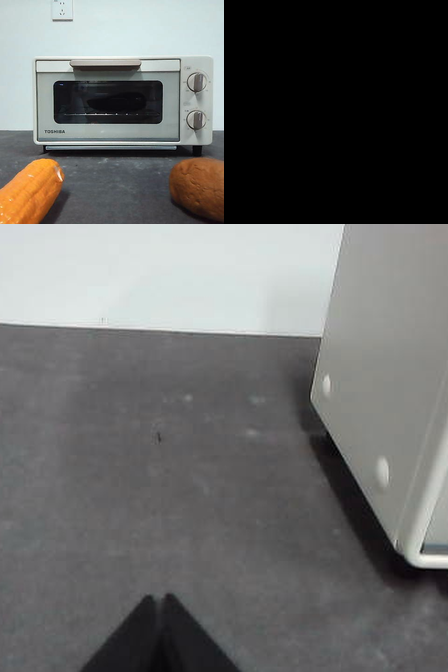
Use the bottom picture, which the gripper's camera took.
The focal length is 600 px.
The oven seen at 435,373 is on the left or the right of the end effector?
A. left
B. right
B
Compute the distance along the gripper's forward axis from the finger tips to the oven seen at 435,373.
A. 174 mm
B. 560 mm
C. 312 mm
A
